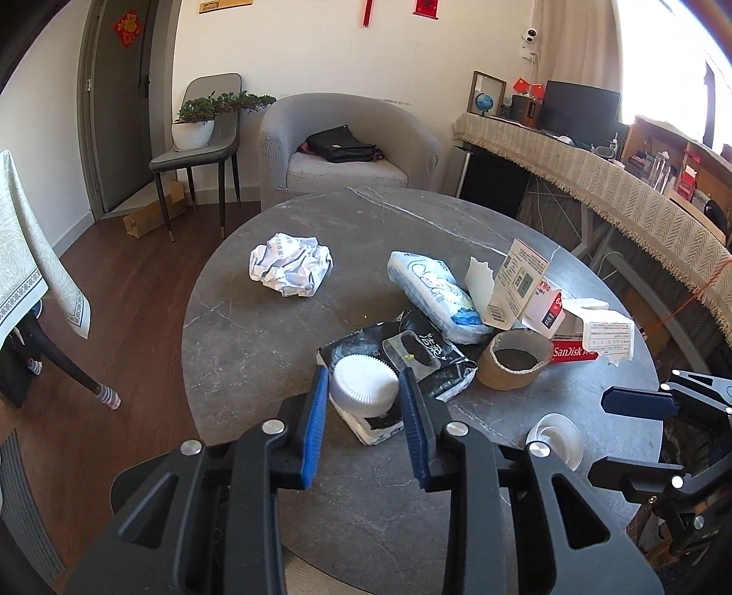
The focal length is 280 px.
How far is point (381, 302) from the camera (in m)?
0.206
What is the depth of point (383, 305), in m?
0.205
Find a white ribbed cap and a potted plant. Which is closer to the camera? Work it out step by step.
White ribbed cap: at (364, 389), depth ≈ 11.5 cm
Potted plant: at (197, 133), depth ≈ 95.7 cm
Compare the depths: 11.5 < 95.7
Answer: white ribbed cap
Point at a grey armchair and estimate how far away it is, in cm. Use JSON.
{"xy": [347, 174], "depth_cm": 98.8}
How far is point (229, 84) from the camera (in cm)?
102.0
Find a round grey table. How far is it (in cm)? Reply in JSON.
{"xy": [275, 348], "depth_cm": 16.3}
